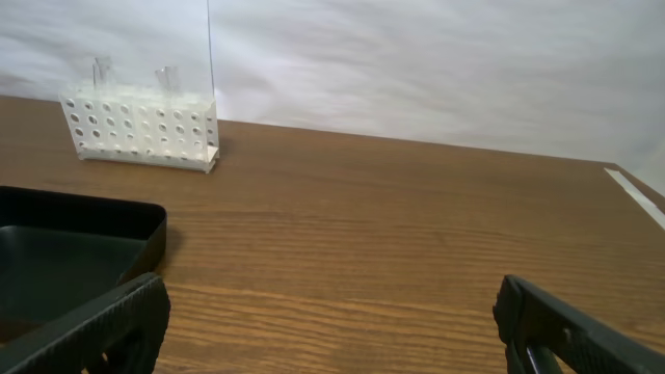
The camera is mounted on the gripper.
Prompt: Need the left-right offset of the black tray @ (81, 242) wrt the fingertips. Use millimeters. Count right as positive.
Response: -250

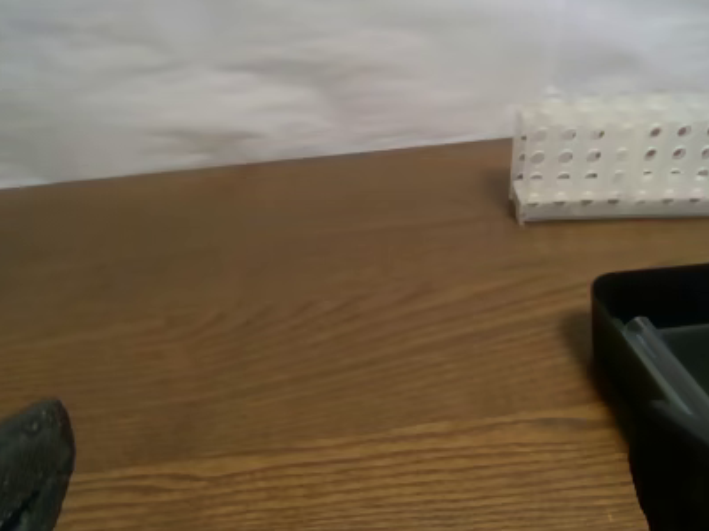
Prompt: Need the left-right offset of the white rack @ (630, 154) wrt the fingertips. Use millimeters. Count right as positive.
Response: 205

